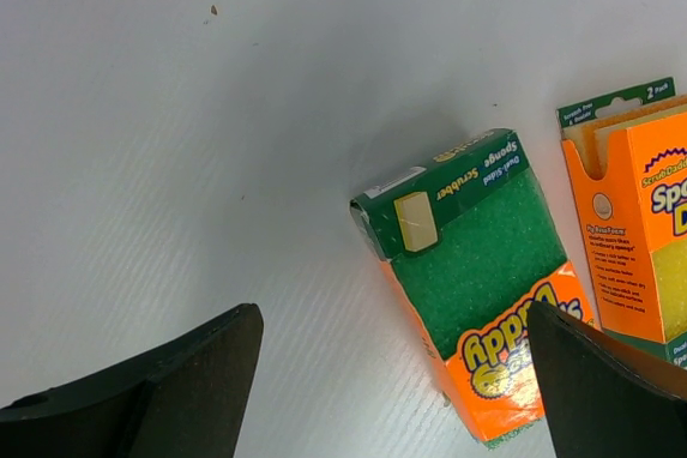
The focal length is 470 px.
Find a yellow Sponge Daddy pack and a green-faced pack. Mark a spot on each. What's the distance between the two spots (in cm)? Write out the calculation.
Yellow Sponge Daddy pack: pixel (678, 224), depth: about 20.4 cm
Green-faced pack: pixel (480, 290), depth: about 19.4 cm
Offset across the image: about 9.4 cm
Depth offset = 20.4 - 19.4 = 1.0 cm
Distance = sqrt(offset across the image^2 + depth offset^2) = sqrt(9.4^2 + 1.0^2) = 9.5 cm
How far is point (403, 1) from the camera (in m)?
0.22
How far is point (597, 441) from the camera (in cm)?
9.9
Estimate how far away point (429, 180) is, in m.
0.18
